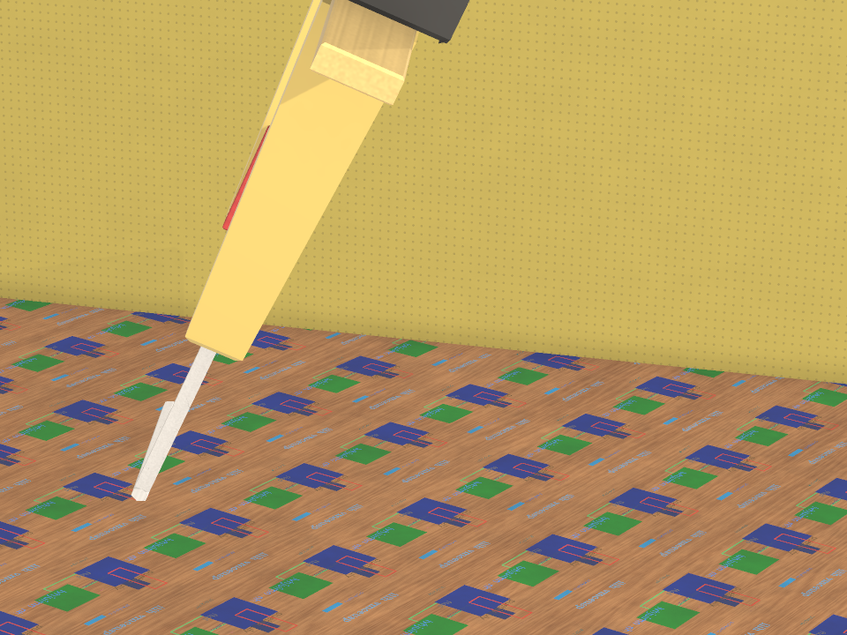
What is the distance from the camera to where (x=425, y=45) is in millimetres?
3890

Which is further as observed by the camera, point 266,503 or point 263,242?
point 266,503

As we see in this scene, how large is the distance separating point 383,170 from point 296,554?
33.10 inches

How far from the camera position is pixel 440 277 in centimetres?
399.1

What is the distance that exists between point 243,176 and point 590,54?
3278 millimetres

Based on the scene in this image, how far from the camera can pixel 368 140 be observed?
3.954 m

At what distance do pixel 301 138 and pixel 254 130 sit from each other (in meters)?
3.491

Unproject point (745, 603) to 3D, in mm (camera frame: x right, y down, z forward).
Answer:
(369, 328, 3178)

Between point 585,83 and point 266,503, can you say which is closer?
point 266,503

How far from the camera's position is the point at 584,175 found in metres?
3.890

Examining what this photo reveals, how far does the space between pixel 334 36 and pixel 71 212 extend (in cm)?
366.5

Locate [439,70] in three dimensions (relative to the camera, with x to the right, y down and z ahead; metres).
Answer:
(0.023, -0.347, 3.896)

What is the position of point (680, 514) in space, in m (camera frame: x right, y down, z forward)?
(0.317, 0.243, 3.425)

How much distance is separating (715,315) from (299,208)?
134.14 inches

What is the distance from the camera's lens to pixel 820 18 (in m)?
3.740

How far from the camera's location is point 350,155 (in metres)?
0.518

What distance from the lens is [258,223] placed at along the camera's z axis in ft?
1.737

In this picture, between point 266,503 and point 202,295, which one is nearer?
point 202,295

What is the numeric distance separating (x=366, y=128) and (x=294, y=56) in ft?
0.201

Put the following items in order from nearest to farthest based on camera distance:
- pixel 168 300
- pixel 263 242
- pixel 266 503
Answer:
pixel 263 242
pixel 266 503
pixel 168 300

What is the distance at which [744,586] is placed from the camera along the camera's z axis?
3.222m

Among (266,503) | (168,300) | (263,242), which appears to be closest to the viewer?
(263,242)

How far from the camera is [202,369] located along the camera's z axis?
0.566 metres
